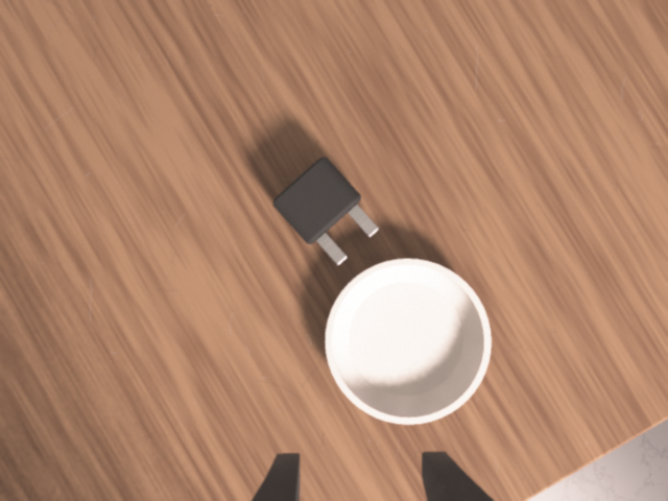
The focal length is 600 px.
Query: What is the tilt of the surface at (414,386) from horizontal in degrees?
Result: 0°
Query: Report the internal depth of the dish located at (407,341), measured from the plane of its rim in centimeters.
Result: 1.1 cm
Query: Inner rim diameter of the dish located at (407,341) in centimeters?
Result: 7.8 cm
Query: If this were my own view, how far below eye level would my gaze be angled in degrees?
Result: 88°
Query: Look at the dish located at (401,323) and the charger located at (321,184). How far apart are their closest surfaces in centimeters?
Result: 1.1 cm
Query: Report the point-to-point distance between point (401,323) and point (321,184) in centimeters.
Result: 8.5 cm
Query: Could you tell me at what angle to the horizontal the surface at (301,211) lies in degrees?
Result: 1°
